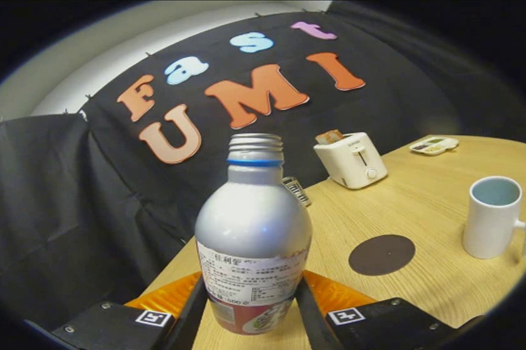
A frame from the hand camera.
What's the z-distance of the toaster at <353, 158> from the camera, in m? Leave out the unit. 0.465
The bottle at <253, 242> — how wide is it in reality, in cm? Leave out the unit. 6.0
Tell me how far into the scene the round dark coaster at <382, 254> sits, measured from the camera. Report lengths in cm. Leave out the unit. 25.1
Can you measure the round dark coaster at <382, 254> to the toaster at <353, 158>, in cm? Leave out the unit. 31.4
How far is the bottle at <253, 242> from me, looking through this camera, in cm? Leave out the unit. 9.2
